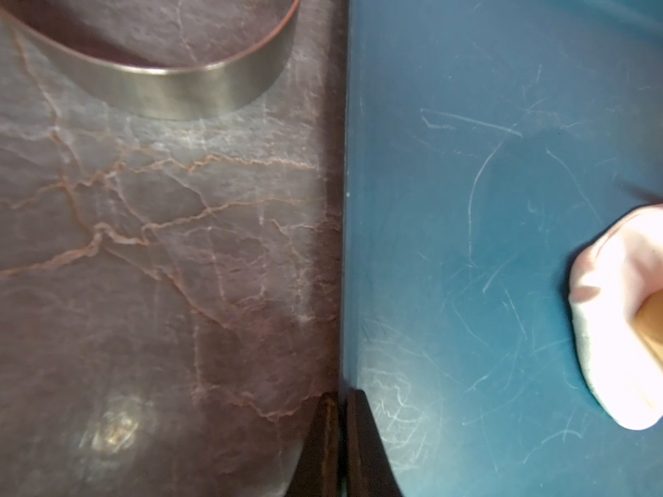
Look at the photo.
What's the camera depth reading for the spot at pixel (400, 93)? 0.10 metres
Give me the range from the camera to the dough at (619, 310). 0.12 metres
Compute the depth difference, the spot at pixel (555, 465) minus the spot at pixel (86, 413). 0.03 metres
